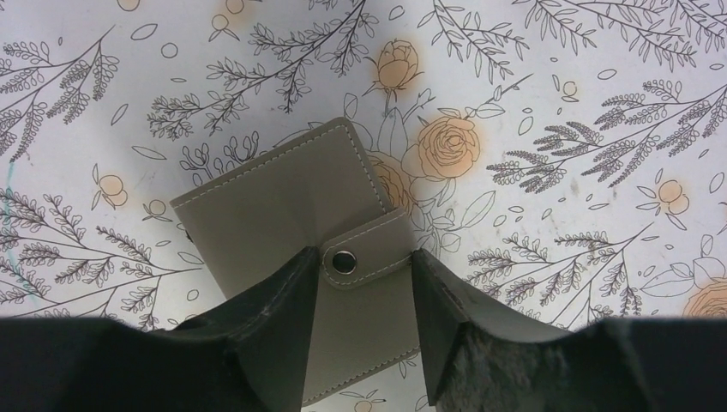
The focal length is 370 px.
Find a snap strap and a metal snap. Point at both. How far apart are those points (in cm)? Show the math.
Snap strap: at (376, 245), depth ≈ 14.7 cm
Metal snap: at (345, 262), depth ≈ 14.7 cm
Gap across the image ≈ 1.4 cm
Depth gap = 14.7 - 14.7 = 0.0 cm
Total distance = √(gap across the image² + depth gap²) = √(1.4² + 0.0²) = 1.4 cm
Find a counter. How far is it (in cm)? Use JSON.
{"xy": [557, 103], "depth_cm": 15.6}
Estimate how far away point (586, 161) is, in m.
0.161
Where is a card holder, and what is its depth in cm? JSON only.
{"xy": [283, 201], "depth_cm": 14.4}
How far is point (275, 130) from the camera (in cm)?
15.3
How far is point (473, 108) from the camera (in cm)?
15.5
